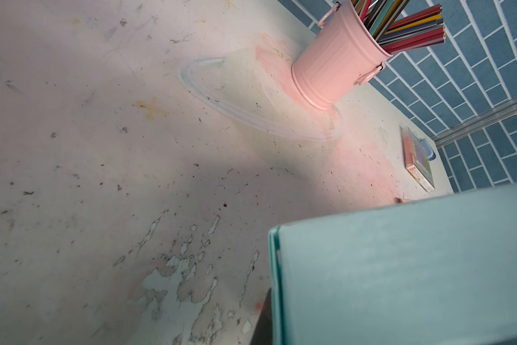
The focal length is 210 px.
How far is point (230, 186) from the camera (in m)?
0.200
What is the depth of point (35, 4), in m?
0.158
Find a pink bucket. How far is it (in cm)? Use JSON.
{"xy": [343, 58], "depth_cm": 28.2}
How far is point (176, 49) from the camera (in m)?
0.221
